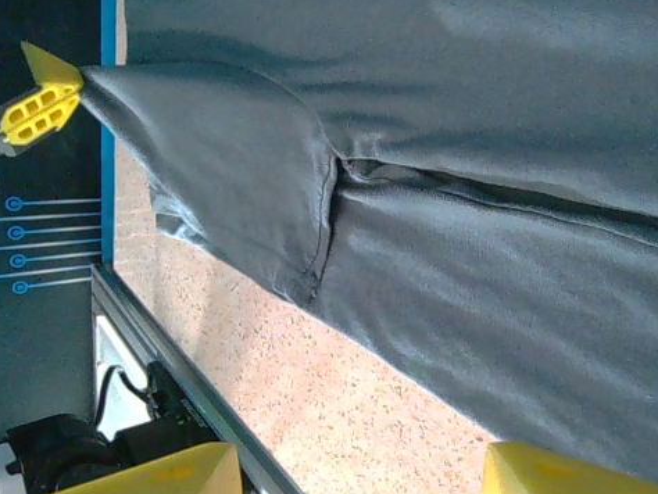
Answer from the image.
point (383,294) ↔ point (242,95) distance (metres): 0.157
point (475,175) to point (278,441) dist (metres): 0.261
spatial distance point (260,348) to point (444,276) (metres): 0.192
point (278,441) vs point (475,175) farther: point (278,441)
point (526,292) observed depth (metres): 0.223
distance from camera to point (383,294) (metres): 0.292
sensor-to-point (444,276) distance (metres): 0.258
